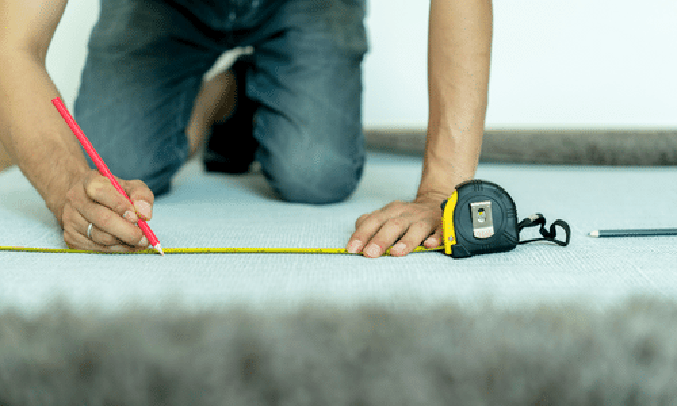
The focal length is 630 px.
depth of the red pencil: 57 centimetres
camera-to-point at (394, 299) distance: 47 centimetres
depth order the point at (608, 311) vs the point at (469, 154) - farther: the point at (469, 154)
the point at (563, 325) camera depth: 45 centimetres
